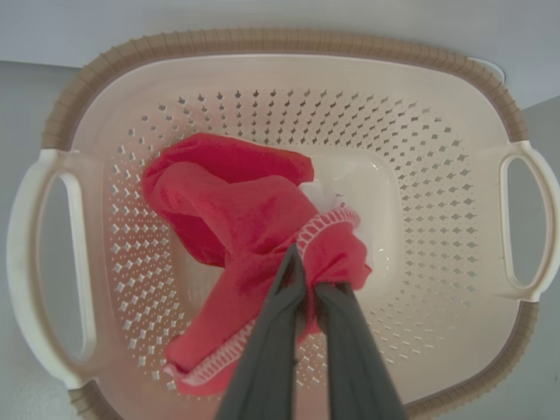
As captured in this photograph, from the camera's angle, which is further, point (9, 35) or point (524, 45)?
point (9, 35)

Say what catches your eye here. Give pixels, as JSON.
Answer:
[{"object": "basket", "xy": [287, 47]}]

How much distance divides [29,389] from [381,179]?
371mm

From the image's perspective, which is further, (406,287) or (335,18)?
(406,287)

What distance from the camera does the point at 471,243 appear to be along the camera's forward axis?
0.19 m

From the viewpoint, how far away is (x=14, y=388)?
26.6cm

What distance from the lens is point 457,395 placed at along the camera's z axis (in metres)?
0.16

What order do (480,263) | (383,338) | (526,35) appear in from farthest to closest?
(383,338), (480,263), (526,35)

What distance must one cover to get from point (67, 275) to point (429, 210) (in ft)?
0.91

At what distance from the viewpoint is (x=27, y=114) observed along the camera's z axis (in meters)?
0.26

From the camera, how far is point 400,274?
24.5cm

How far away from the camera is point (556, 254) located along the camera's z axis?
0.14 m

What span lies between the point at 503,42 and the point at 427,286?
0.578 ft

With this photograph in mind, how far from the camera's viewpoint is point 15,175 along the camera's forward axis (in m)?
0.26

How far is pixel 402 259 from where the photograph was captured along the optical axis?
0.24 meters

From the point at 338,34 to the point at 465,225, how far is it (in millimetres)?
153

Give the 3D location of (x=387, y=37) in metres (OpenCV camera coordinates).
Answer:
(0.062, -0.100, 0.154)

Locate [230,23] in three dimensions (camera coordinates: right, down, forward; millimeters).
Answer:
(-27, -103, 156)
